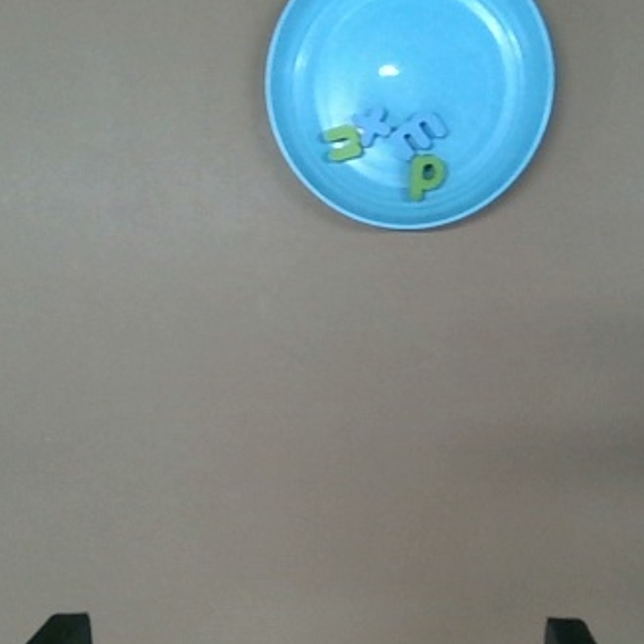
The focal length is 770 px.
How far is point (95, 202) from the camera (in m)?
0.58
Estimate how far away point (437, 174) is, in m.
0.55
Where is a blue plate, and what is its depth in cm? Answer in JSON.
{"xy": [409, 58], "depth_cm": 54.7}
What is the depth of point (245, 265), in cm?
58.4
